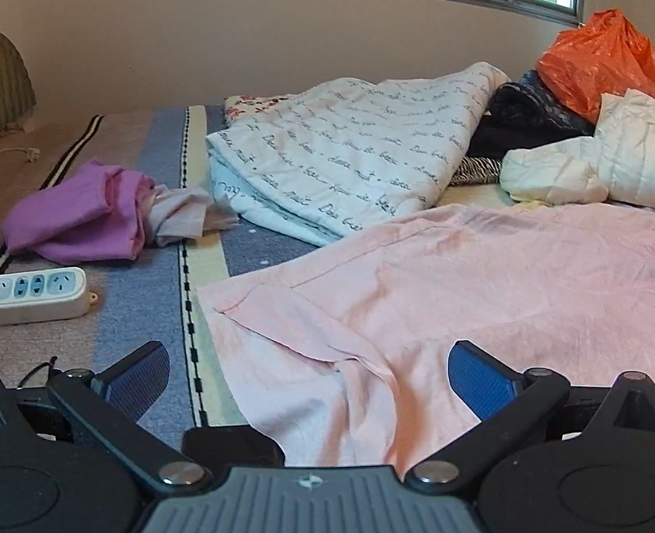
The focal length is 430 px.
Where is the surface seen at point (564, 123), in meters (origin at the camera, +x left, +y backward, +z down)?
(-0.512, -0.802, -0.298)

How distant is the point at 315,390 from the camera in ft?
1.01

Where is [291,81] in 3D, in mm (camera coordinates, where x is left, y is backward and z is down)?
(146, -1711, -771)

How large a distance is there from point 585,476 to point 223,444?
30.4 cm

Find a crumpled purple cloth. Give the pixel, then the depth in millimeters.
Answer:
(81, 218), 491 millimeters

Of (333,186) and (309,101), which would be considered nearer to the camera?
(333,186)

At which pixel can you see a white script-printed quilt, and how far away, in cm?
(348,163), 69.9 cm

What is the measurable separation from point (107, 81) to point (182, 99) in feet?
1.09

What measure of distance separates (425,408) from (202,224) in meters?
0.39

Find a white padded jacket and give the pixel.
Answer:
(628, 163)

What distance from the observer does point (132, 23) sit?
1398 mm

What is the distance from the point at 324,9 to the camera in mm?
1587

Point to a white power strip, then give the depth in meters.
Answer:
[22,296], 0.396 meters

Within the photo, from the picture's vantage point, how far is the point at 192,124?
3.468 ft

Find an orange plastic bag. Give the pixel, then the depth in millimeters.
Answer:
[603,60], 819 millimeters

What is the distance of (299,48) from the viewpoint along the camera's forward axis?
1.65 meters

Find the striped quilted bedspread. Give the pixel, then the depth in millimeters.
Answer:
(159, 262), 527 millimeters

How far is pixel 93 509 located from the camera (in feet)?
0.15

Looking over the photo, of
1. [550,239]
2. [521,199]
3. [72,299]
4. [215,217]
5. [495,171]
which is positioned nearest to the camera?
[72,299]

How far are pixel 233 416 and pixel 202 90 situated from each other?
1.60m

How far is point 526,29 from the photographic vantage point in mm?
1864

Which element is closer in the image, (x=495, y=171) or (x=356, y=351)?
(x=356, y=351)

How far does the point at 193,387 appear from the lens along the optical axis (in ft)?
1.20
